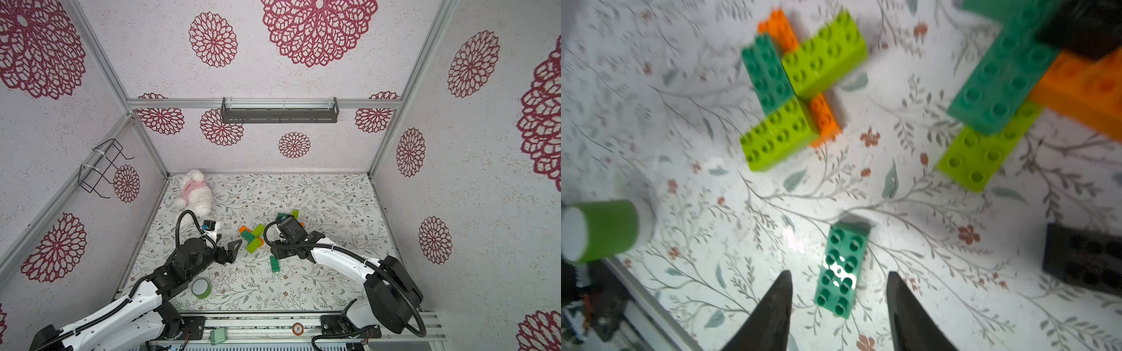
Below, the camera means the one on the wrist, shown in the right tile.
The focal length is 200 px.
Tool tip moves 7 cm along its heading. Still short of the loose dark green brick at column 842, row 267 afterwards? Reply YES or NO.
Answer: NO
